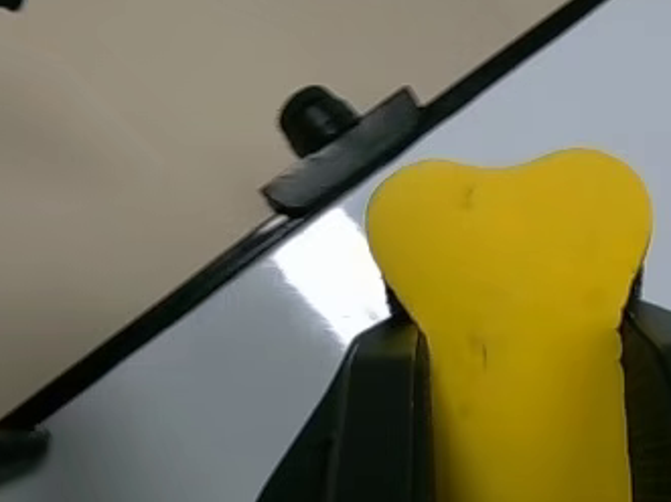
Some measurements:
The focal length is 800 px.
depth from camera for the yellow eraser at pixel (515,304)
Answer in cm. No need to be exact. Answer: Roughly 10 cm from the viewpoint.
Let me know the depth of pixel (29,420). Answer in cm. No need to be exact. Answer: Roughly 12 cm.
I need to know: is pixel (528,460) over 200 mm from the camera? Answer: No
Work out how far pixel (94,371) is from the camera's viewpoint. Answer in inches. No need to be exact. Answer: Looks like 5 in.
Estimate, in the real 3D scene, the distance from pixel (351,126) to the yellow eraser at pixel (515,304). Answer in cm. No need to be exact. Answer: Somewhere around 5 cm.
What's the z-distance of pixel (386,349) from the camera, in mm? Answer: Roughly 89 mm.
